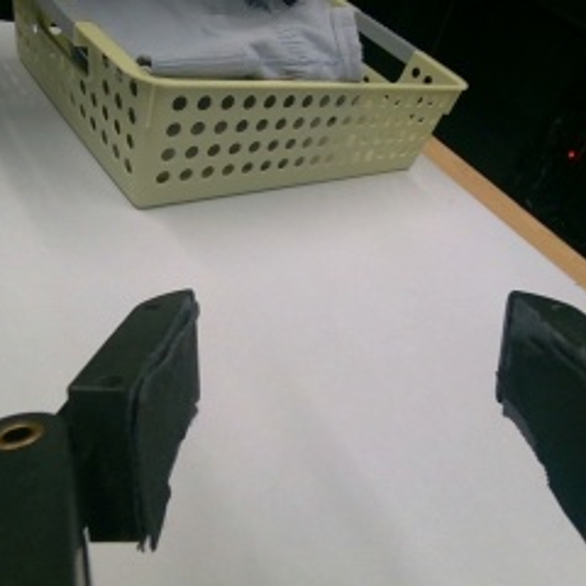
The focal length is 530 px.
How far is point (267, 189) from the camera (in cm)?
37.1
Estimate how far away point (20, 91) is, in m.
0.357
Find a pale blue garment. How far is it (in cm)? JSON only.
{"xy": [220, 40], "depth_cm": 31.1}
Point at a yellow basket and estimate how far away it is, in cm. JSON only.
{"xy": [191, 140], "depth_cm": 29.5}
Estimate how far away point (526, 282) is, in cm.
39.8
